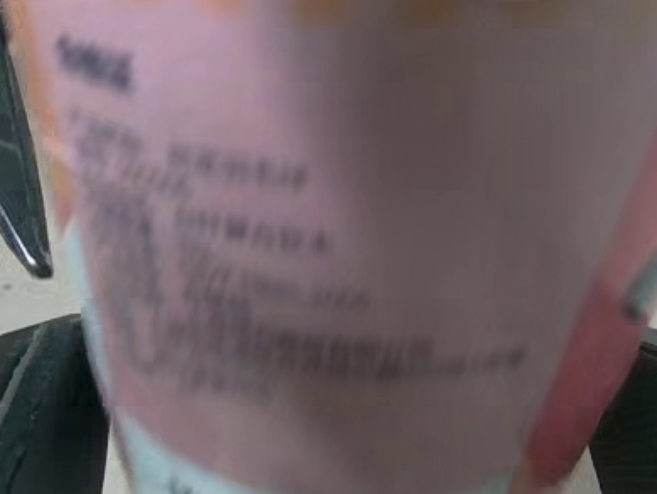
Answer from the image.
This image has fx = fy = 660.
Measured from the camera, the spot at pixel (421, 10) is 4 cm away.
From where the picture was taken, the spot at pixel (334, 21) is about 4 cm away.
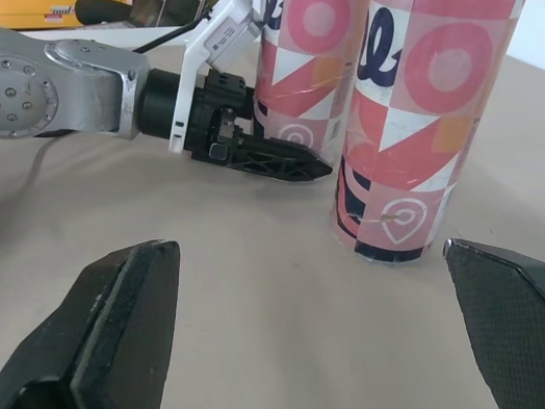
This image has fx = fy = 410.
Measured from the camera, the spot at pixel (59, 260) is 24 cm away.
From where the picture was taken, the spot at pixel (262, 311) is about 21 cm away.
